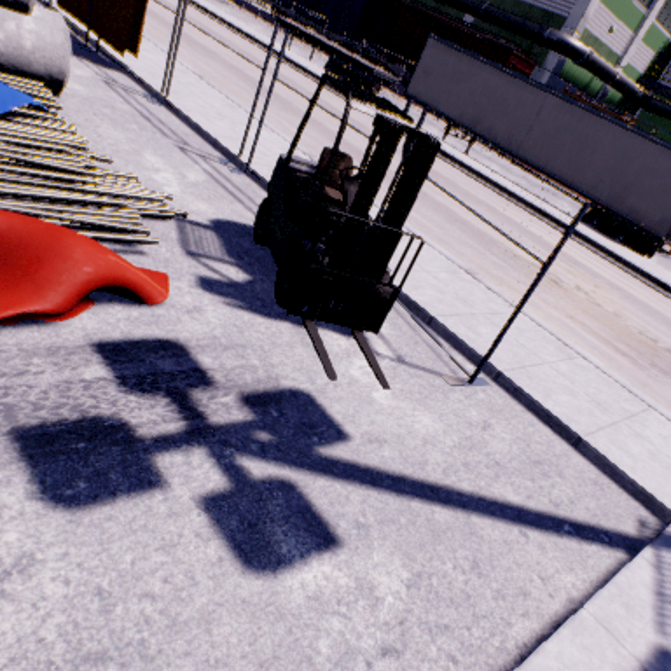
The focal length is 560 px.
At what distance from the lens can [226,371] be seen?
16.4ft

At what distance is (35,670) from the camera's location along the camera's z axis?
234 cm

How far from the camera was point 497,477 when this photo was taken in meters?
5.25

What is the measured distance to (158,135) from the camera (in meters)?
10.4

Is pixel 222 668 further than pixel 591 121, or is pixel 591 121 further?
pixel 591 121

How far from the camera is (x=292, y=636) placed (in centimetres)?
298

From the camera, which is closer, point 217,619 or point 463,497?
point 217,619

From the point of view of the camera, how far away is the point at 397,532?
407 centimetres

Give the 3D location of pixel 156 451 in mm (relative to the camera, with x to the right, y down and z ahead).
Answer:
(-1260, 828, 3815)

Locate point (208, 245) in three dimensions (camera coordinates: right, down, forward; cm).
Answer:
(-160, -107, 720)

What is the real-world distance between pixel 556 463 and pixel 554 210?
18.8 m

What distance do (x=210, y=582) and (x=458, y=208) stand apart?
1498 cm

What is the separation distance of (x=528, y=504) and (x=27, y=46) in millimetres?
9685

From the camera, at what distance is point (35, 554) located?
282 centimetres

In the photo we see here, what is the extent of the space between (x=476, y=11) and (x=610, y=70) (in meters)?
10.4

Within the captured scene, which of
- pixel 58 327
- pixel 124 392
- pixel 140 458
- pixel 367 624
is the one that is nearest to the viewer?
pixel 367 624

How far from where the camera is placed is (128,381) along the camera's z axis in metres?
4.35

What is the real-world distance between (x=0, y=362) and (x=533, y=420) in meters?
5.52

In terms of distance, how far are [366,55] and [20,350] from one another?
50.2 meters

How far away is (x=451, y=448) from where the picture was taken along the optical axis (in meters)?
5.38

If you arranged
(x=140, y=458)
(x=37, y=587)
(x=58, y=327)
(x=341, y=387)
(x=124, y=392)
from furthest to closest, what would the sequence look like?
(x=341, y=387)
(x=58, y=327)
(x=124, y=392)
(x=140, y=458)
(x=37, y=587)

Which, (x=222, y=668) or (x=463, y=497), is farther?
(x=463, y=497)

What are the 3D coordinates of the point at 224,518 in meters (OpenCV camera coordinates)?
(-0.74, 1.21, 3.54)
